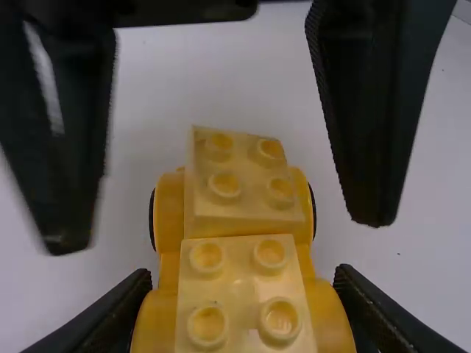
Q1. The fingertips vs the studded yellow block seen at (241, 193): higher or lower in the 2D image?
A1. Lower.

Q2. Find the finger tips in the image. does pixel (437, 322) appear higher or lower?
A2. Lower.

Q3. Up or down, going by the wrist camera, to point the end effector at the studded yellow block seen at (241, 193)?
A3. Up.

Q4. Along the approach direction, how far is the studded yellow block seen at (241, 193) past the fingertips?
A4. 0.6 cm.

